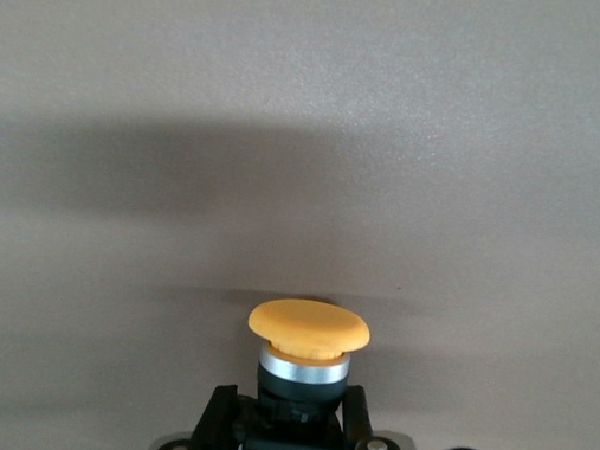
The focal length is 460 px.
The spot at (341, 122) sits 15.4 centimetres from the camera.
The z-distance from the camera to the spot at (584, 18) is 15.0 centimetres.
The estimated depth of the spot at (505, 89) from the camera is 15.3 centimetres.
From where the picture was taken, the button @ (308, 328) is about 14.0 centimetres away.
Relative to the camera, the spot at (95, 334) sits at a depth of 16.5 centimetres.
